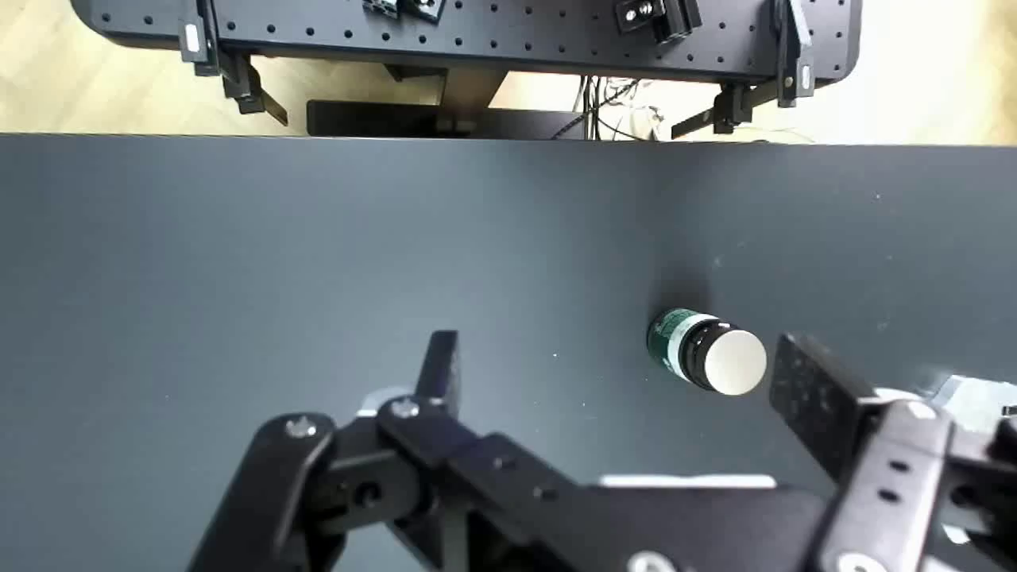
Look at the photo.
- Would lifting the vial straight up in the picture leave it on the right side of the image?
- yes
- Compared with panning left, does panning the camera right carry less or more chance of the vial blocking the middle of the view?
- more
